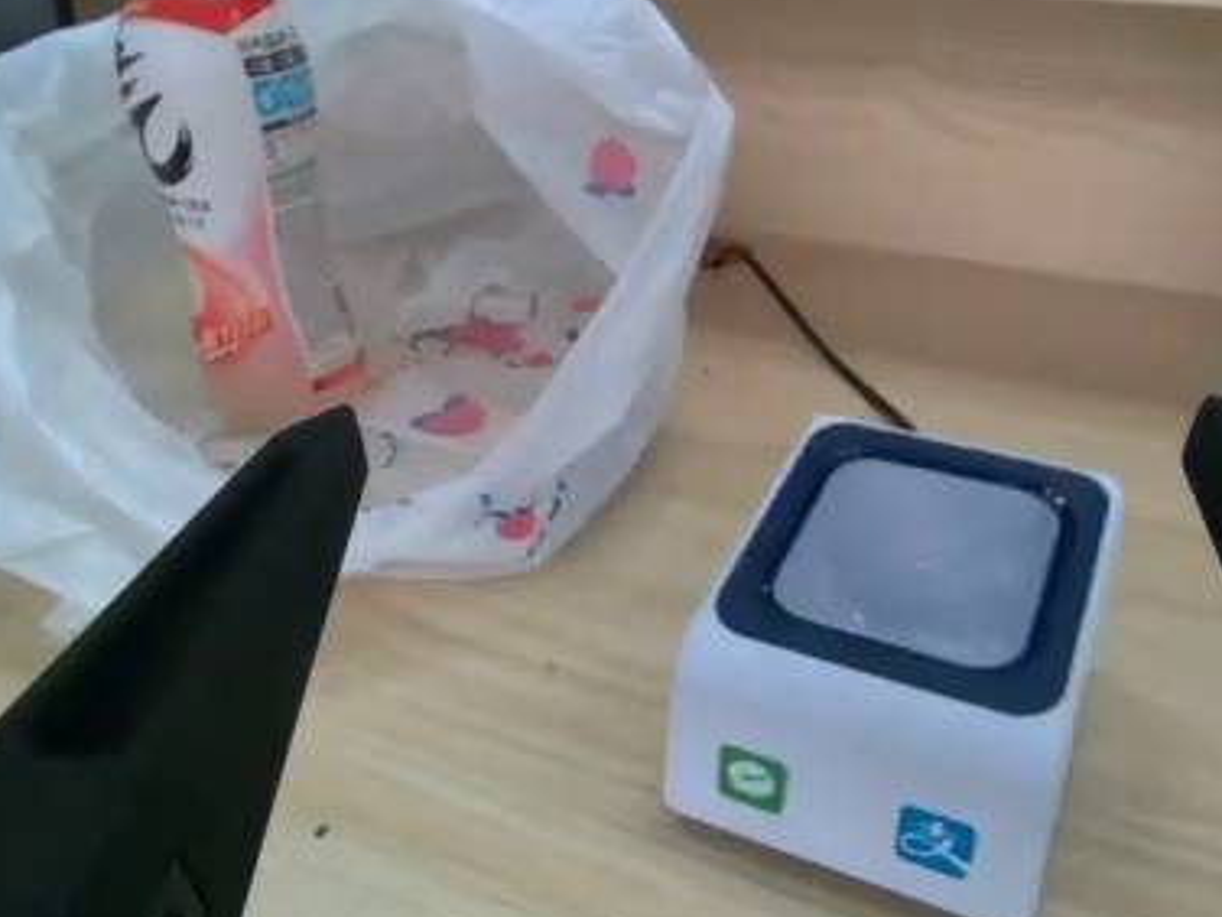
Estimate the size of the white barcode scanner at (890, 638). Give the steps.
Actual span ~ 12.6 cm
Edge pixels: (838, 870), (936, 439)
Span in pixels = sqrt((936 - 838)**2 + (870 - 439)**2) = 442 px
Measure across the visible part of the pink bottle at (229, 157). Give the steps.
Actual span ~ 5.8 cm
Edge pixels: (154, 173), (310, 142)
Span in pixels = sqrt((310 - 154)**2 + (173 - 142)**2) = 159 px
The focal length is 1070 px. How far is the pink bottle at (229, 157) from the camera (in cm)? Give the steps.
Distance from the camera = focal length * actual span / span in pixels = 1070 * 5.8 / 159 = 39.0 cm
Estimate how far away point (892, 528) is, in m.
0.30
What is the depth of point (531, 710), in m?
0.33
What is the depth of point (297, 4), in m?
0.44
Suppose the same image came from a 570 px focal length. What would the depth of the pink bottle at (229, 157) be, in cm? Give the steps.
Distance from the camera = focal length * actual span / span in pixels = 570 * 5.8 / 159 = 20.8 cm
